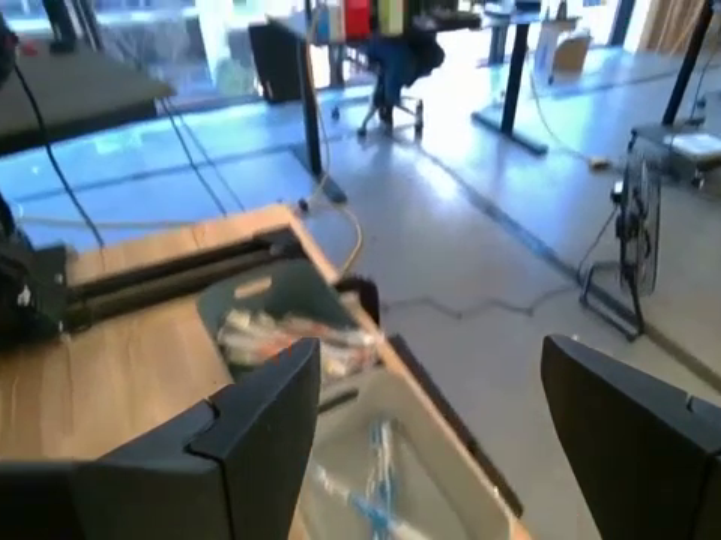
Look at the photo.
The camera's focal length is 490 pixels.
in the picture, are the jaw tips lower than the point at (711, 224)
yes
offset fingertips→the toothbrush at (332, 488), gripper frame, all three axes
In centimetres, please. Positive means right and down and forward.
(-6.6, 28.1, 24.1)
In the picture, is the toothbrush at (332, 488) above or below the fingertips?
below
